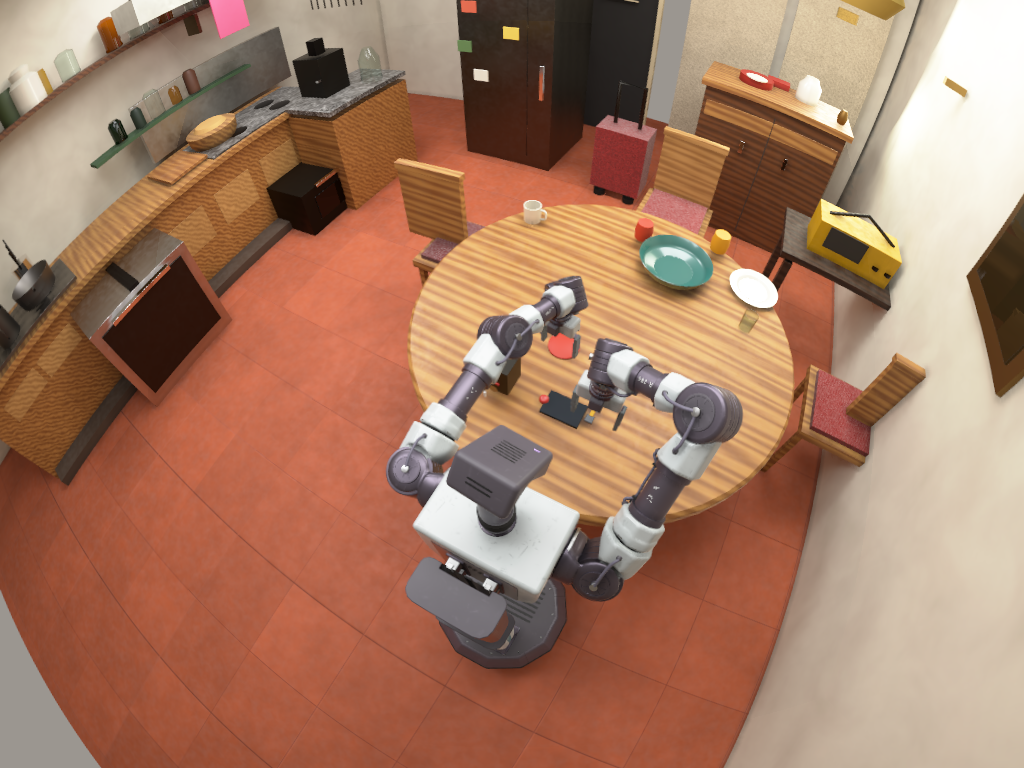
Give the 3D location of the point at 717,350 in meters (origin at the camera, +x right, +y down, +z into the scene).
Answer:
(0.858, -0.140, 1.801)

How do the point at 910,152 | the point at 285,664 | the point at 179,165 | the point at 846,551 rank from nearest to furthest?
the point at 846,551 < the point at 285,664 < the point at 910,152 < the point at 179,165

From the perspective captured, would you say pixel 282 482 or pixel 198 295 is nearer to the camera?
pixel 282 482

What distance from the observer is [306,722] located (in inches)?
63.42

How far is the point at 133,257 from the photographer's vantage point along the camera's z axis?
2.255 metres

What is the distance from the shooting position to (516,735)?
1626 mm

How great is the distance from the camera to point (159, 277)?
86.15 inches

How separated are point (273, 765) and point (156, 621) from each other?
102.9 cm

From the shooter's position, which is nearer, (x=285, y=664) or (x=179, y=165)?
(x=285, y=664)

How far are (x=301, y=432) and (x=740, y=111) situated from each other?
11.574 feet

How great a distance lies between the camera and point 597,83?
12.932ft

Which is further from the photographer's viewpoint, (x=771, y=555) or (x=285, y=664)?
(x=771, y=555)

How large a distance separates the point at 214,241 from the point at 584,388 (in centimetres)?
334.2

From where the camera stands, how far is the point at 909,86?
200.5cm

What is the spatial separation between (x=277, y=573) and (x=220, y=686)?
72.0 centimetres

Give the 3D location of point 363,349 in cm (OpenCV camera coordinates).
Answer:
(-92.1, -21.4, 276.6)

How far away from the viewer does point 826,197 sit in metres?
3.551

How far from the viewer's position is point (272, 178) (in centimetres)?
320.3

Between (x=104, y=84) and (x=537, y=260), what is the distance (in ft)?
12.257

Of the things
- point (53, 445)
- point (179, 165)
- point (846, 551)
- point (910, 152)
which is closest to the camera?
point (846, 551)

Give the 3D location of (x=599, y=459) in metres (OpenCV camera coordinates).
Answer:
(0.299, 0.258, 1.551)

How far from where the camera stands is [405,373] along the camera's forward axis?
266.5 cm

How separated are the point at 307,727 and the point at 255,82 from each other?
4.800m
